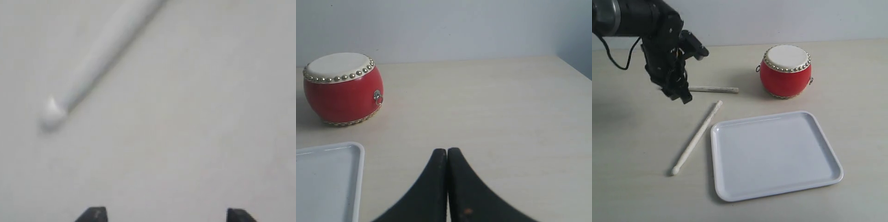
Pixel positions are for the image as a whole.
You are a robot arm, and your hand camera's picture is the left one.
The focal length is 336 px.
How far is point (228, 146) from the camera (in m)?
0.187
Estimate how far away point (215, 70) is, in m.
0.178
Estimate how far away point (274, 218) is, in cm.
18.9
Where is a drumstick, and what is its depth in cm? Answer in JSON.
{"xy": [95, 58], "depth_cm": 20.1}
